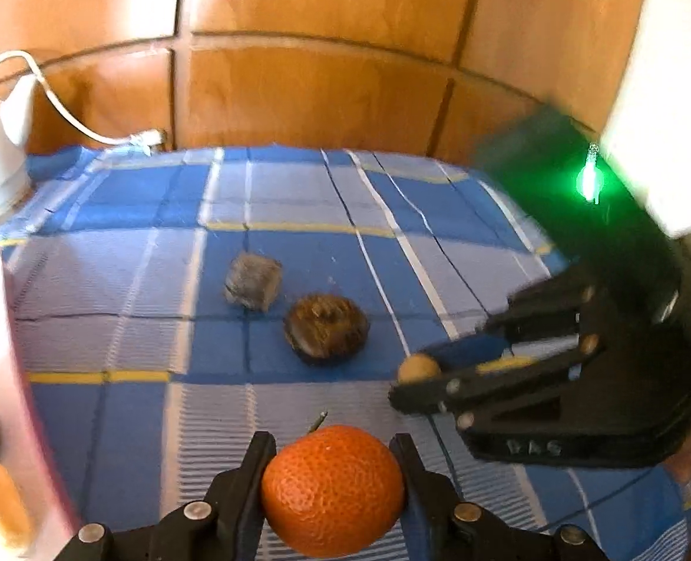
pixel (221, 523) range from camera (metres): 0.062
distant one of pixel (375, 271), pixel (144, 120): pixel (144, 120)
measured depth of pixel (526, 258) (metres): 0.362
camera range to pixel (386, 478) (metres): 0.080
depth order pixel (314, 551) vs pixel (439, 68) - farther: pixel (439, 68)
